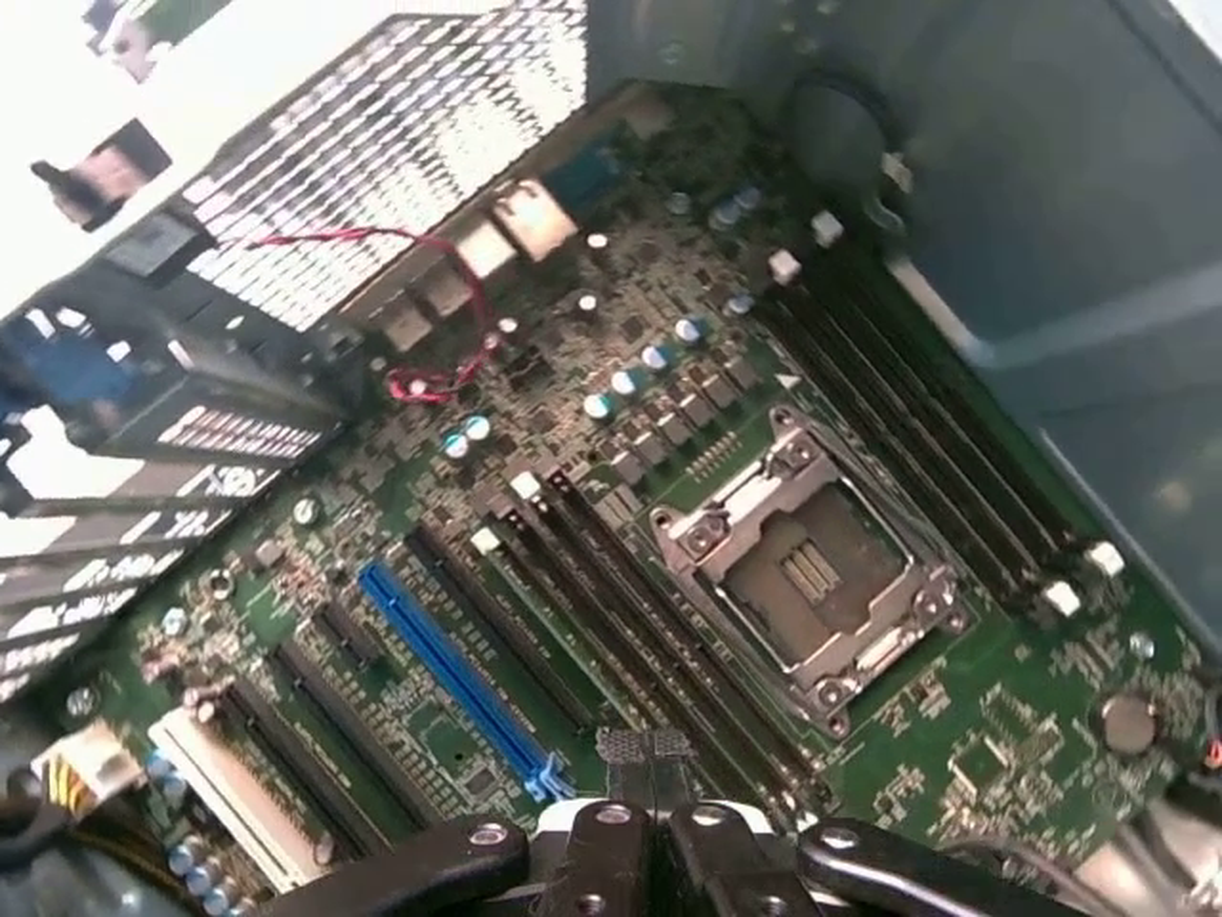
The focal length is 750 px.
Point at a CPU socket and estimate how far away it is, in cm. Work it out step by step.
Pixel: (816, 574)
Edges: (731, 481), (894, 661)
Size in pixels = √((894 - 731)² + (661 - 481)²) = 243 px
True size ≈ 8.4 cm
Depth = focal length × true size / size in pixels = 750 × 8.4 / 243 = 25.9 cm
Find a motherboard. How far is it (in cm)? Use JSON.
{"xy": [722, 543], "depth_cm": 25.7}
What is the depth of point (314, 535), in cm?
26.3
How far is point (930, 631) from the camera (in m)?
0.27
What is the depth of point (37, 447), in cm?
15.4
